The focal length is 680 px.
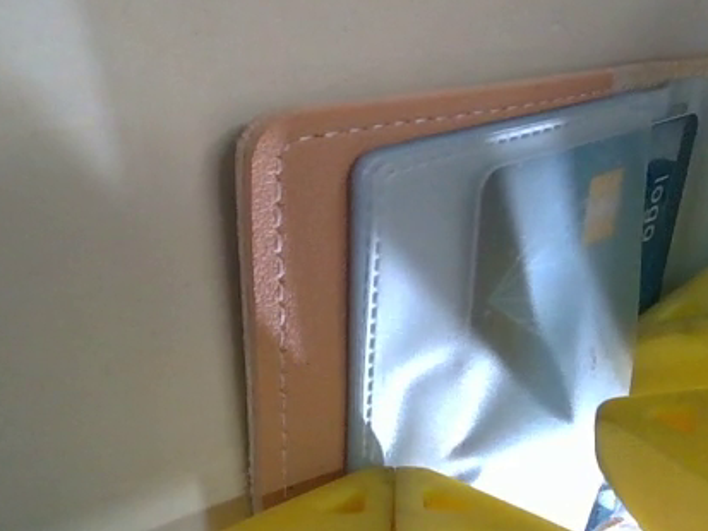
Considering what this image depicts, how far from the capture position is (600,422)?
103 mm

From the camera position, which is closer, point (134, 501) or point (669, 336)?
point (134, 501)

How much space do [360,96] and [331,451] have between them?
4.5 cm

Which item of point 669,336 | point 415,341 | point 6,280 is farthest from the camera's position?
point 669,336

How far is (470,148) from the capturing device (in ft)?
0.264

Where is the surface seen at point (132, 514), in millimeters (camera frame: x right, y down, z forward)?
(-25, 29, 79)

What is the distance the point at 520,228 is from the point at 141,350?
1.97 inches

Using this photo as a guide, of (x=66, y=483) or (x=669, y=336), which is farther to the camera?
(x=669, y=336)

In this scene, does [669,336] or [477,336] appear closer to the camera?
[477,336]

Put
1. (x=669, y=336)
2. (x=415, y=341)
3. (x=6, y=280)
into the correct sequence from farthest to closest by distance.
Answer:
(x=669, y=336) > (x=415, y=341) > (x=6, y=280)

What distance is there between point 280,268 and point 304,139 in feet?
0.046

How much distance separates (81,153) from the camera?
0.201 feet

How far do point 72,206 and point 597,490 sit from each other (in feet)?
0.363

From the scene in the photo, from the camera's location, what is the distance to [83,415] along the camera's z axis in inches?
2.78

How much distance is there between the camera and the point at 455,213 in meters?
0.083

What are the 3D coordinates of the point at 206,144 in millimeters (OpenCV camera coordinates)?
(-15, -12, 68)

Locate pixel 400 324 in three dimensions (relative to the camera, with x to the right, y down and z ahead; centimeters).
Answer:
(0.6, 0.7, 8.4)

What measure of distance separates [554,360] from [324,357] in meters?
0.042

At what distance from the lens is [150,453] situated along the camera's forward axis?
0.077 m

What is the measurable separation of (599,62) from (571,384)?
0.051 m

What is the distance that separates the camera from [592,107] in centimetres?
9.1

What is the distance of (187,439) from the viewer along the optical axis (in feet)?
0.261

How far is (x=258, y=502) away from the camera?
86 mm
